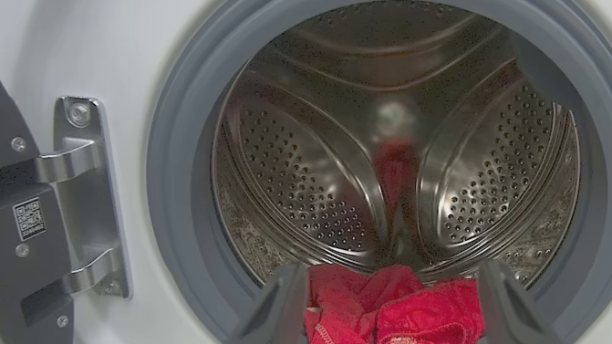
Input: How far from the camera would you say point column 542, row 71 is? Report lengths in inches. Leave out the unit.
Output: 10.7
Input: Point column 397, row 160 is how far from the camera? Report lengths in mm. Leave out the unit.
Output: 663
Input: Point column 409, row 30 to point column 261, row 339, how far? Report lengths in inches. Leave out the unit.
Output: 21.4
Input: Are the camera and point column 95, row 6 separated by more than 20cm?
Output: yes
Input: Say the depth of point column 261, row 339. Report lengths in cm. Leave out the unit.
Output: 8.1
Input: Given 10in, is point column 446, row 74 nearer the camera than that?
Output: no
